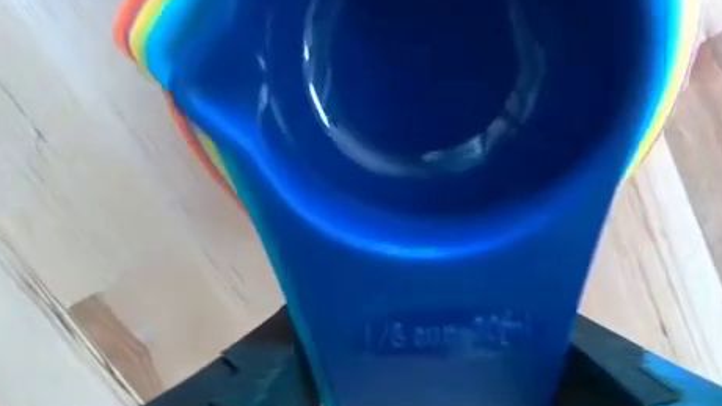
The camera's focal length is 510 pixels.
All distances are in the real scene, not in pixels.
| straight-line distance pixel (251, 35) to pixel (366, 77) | 17mm |
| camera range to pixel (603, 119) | 66mm |
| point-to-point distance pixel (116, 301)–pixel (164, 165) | 47mm |
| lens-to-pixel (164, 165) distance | 143mm |
